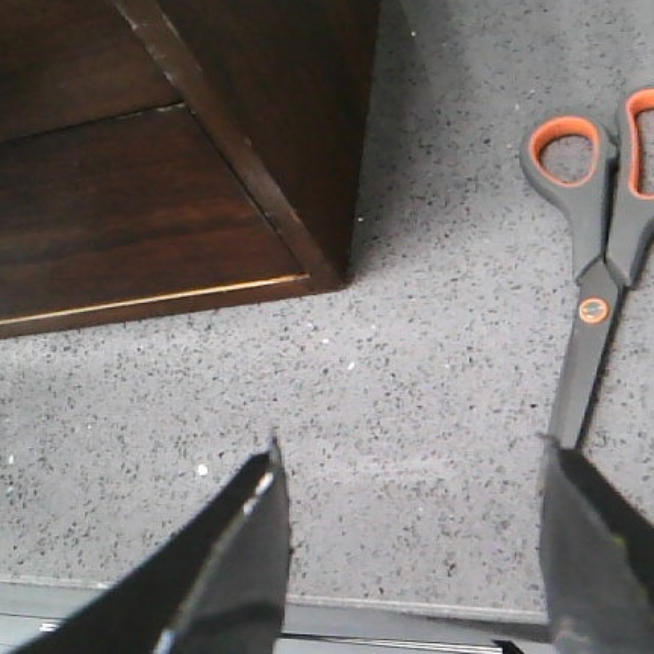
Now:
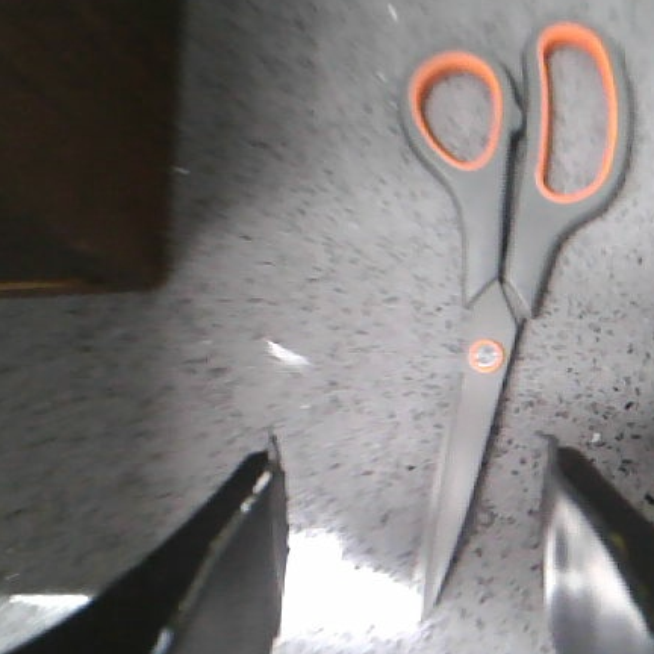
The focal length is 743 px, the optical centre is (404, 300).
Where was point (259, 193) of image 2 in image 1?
[416, 226]
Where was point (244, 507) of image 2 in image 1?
on the gripper
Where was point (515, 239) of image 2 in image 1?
[614, 228]
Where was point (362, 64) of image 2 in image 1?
[494, 139]
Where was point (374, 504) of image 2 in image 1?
[502, 435]
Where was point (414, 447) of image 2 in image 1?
[535, 390]
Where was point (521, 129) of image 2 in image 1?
[616, 159]
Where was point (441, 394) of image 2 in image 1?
[558, 350]
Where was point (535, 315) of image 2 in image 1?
[635, 286]
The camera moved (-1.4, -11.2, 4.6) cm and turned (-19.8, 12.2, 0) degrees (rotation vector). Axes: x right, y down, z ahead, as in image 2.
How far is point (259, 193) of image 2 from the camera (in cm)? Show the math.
In image 1: (416, 226)
Lens distortion: small
Without the rotation = (416, 226) rotated by (19.8, -12.2, 0) degrees = (247, -60)
Disparity in y = -60 − 193 = -253 px
Pixels from centre = -60 − 300 = -360 px
Depth = (focal length × move down − pixels from centre × move ahead) / disparity = (743 × (-11.2) − (-360) × 4.6) / (-253) = (-8321.6 − (-1656)) / (-253) = -6665.6 / (-253) = 26.3 cm
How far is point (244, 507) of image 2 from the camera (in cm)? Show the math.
In image 1: it moves with the camera, so can't triangulate
Depth ≈ 9.2 cm
